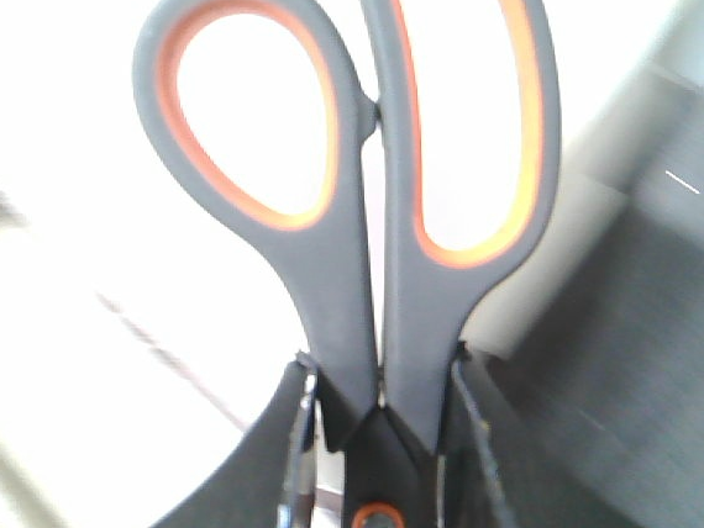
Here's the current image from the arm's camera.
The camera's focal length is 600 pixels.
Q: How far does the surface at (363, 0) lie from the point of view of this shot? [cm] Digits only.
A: 11
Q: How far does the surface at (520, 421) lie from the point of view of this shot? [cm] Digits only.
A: 9
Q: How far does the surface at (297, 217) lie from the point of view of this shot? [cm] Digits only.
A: 11
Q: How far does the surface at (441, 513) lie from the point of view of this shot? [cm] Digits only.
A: 7
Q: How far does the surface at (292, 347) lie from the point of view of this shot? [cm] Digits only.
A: 28
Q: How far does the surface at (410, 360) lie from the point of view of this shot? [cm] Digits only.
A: 11
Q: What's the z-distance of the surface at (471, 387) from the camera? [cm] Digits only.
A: 9
